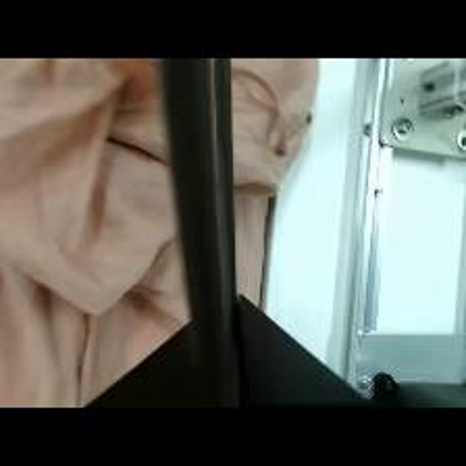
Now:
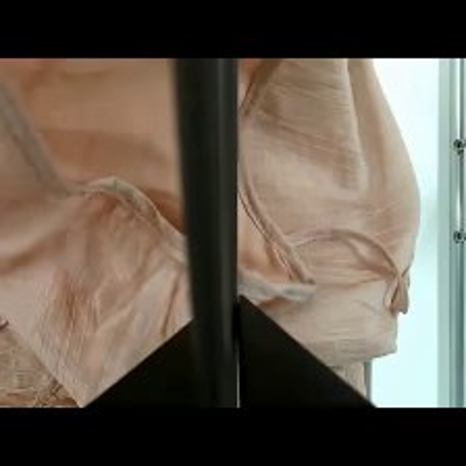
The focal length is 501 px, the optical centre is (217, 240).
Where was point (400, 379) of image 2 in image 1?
[299, 241]
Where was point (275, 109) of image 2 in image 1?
out of view
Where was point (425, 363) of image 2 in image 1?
[325, 231]
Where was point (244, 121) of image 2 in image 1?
out of view
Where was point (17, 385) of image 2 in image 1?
out of view
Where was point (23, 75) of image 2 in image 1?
out of view
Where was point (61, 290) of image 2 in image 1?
out of view
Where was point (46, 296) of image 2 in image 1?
out of view
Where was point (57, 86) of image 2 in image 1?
out of view
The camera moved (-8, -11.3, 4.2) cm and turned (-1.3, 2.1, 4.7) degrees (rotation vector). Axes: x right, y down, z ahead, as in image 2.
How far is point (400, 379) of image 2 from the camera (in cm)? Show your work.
Same point in image 1: (299, 241)
Lens distortion: small
With the camera's turn undone = (299, 241) rotated by (1.3, -2.1, -4.7) degrees = (280, 224)
Parallax in y = 224 − 379 = -155 px
Pixels from centre = 224 − 240 = -16 px
Depth = (focal length × move down − pixels from centre × move ahead) / parallax = (501 × (-11.3) − (-16) × 4.2) / (-155) = (-5661.3 − (-67.2)) / (-155) = -5594.1 / (-155) = 36.1 cm
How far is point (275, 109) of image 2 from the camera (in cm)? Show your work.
Same point in image 1: out of view, so can't triangulate
Estimated depth ≈ 29.2 cm
